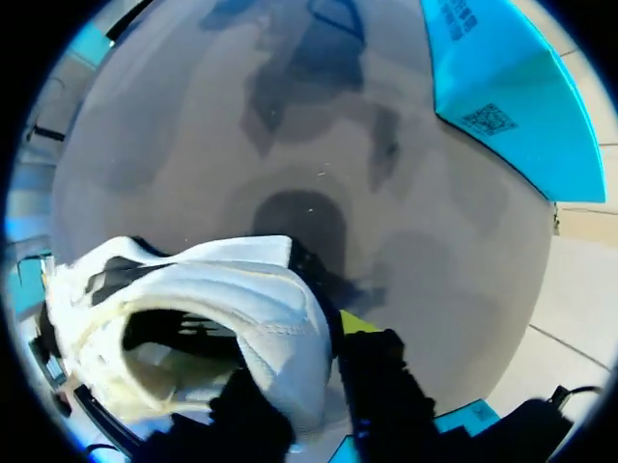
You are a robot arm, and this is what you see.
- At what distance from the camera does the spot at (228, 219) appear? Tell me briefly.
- The spot at (228, 219) sits about 0.144m away.
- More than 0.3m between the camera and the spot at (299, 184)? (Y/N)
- N
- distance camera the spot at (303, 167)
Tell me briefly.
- That's 0.145m.
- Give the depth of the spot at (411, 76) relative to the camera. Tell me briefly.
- The depth is 0.142m.
